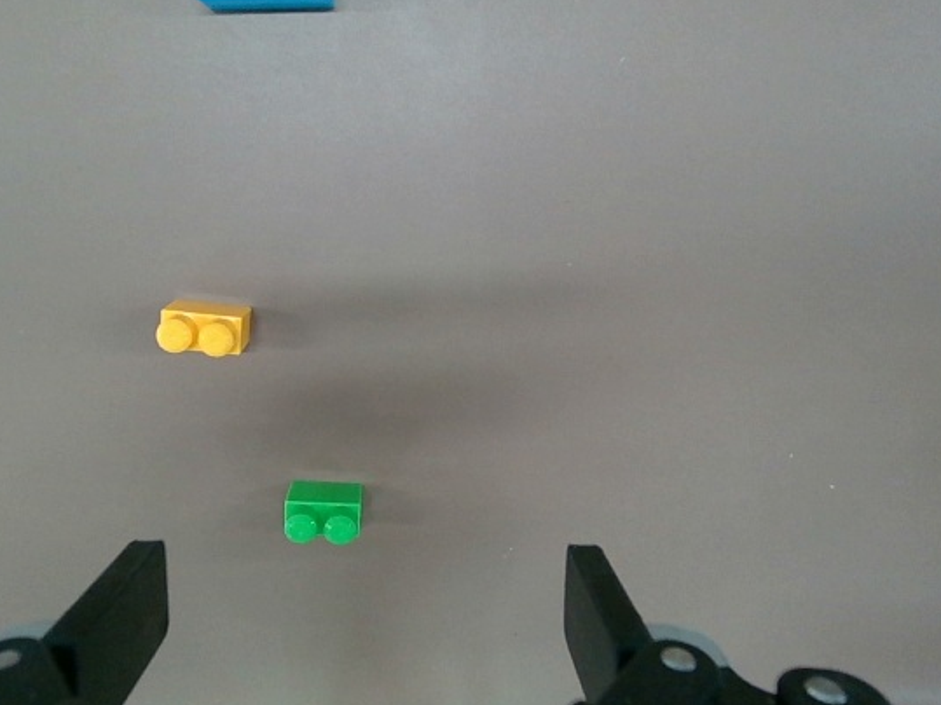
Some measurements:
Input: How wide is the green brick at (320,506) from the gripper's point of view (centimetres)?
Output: 6.2 cm
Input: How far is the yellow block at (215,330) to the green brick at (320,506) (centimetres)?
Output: 17.2 cm
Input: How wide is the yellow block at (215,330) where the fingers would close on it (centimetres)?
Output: 4.0 cm
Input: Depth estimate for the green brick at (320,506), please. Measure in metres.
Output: 0.562 m
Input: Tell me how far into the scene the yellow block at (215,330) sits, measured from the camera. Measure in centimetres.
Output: 51.7 cm
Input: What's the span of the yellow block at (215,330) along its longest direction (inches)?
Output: 2.6 in
